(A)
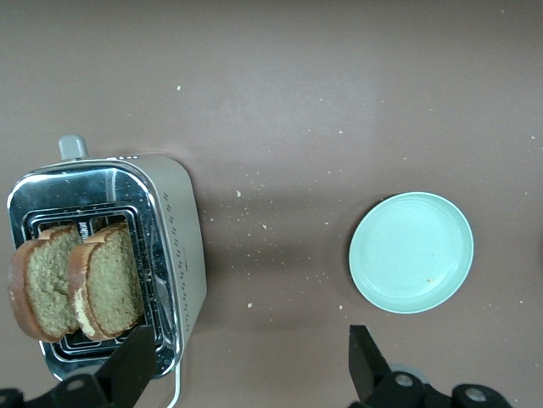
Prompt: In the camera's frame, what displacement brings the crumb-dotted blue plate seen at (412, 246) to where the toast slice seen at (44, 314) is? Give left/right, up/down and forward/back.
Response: left by 435 mm; down by 37 mm; back by 226 mm

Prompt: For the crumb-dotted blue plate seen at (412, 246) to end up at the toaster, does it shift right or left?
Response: left

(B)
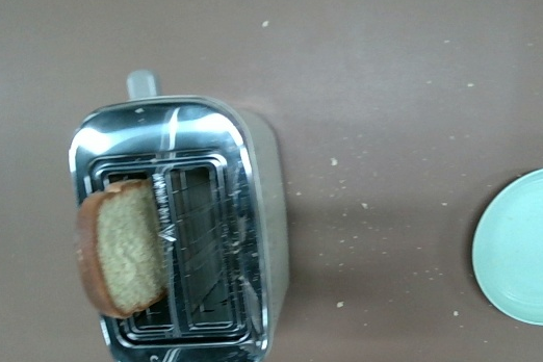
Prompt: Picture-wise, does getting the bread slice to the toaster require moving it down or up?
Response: up

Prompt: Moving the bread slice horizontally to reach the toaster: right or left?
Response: right

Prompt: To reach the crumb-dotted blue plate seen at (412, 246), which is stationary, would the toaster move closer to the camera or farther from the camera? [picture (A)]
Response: farther

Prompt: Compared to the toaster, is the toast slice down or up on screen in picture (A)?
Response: down

